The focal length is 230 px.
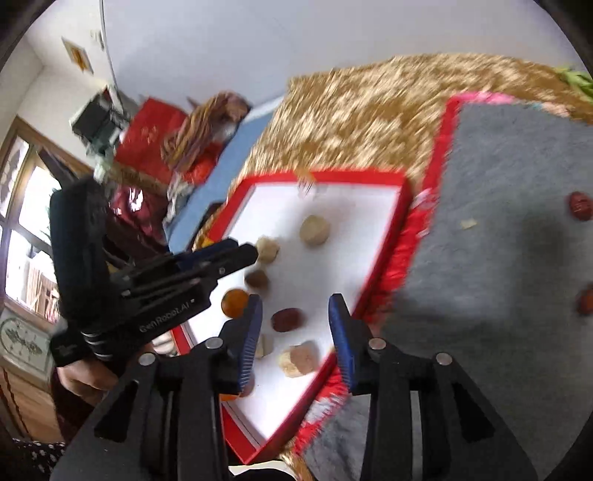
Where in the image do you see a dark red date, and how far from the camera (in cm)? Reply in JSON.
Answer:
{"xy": [286, 320], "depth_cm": 18.7}

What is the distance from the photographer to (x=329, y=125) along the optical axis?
27.9 centimetres

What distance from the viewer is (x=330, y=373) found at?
0.126 metres

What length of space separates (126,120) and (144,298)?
4.351ft

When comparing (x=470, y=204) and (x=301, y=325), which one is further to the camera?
(x=301, y=325)

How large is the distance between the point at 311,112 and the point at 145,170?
0.621 m

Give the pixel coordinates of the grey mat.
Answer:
[500, 221]

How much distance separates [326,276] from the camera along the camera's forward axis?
183mm

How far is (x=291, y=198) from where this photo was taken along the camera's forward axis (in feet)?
0.865

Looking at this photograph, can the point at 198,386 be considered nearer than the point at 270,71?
Yes

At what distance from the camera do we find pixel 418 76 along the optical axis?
19.2 cm

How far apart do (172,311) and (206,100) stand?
850 millimetres

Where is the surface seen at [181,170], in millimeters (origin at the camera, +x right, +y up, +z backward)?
(-340, 226, -608)

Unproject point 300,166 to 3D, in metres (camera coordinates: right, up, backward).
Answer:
(0.008, 0.103, -0.289)

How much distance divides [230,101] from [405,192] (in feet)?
2.104

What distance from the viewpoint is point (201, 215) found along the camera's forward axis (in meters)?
0.489

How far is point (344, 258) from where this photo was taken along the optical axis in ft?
0.586

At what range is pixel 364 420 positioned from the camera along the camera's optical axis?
3.92 inches

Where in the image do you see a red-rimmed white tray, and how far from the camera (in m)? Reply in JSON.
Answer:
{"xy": [355, 236], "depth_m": 0.181}

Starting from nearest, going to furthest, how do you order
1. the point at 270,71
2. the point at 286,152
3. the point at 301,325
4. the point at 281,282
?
1. the point at 301,325
2. the point at 281,282
3. the point at 286,152
4. the point at 270,71

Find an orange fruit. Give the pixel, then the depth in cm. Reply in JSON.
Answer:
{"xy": [234, 303], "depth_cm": 20.9}
